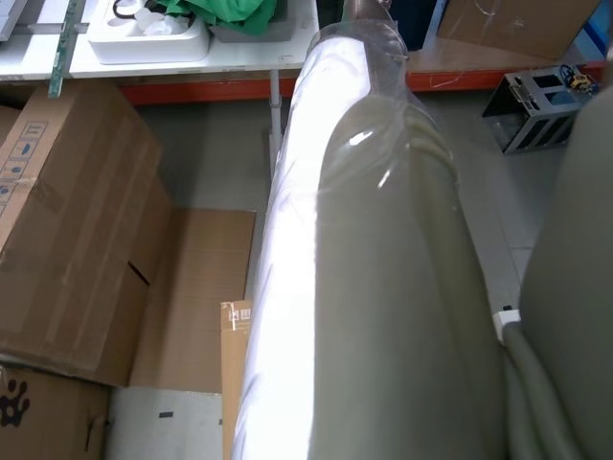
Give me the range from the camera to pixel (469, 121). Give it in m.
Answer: Pixel (469, 121) sits 1.63 m from the camera.
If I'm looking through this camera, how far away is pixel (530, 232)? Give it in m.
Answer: Pixel (530, 232) has a depth from the camera of 1.39 m.
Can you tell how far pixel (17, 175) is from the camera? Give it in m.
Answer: In this image, the depth of pixel (17, 175) is roughly 0.66 m.
